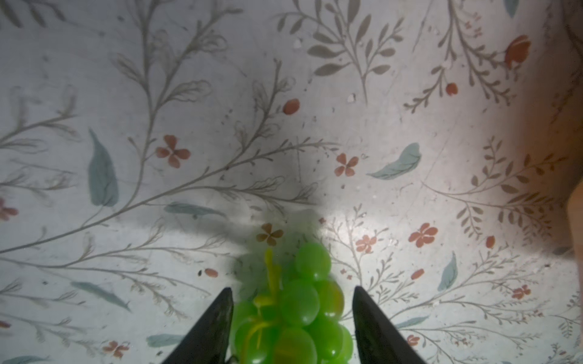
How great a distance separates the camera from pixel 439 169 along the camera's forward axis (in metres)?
0.11

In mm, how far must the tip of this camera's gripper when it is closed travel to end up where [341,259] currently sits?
44

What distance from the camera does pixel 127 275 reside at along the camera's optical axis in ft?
0.39

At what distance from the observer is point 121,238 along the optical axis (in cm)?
10.9

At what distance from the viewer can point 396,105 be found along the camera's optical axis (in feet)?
0.31

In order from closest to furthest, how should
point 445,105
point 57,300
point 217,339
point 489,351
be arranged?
point 217,339, point 445,105, point 57,300, point 489,351

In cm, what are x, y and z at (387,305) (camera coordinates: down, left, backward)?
(8.2, -6.8, -14.4)

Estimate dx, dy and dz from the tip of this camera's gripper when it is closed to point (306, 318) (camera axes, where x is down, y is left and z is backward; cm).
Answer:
(0.5, -0.7, 0.8)

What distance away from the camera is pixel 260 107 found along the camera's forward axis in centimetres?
9.1

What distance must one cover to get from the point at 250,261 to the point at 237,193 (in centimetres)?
4.2

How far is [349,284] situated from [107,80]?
0.16 m

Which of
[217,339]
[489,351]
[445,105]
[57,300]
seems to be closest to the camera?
[217,339]

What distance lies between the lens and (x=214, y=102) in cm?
8.9

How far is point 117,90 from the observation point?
0.08 meters

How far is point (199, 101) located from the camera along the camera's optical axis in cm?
8.8

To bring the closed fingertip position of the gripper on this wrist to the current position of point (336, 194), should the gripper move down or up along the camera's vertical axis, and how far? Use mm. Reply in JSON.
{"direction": "up", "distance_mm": 44}

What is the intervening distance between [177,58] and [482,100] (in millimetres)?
139

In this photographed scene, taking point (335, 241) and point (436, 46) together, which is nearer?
point (436, 46)

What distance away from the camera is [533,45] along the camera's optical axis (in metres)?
0.09

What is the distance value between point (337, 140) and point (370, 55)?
0.04 metres

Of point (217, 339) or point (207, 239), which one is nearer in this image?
point (217, 339)

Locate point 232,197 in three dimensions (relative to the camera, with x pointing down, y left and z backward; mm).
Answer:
(8, 30, -105)

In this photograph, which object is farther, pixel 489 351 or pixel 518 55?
pixel 489 351

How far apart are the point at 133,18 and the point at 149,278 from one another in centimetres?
12.1

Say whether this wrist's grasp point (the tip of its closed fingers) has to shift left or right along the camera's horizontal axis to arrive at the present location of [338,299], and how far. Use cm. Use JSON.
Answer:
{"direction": "right", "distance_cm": 2.4}

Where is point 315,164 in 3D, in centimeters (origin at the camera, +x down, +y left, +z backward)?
(-0.8, -1.2, -10.3)

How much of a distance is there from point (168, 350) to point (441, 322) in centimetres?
20.2
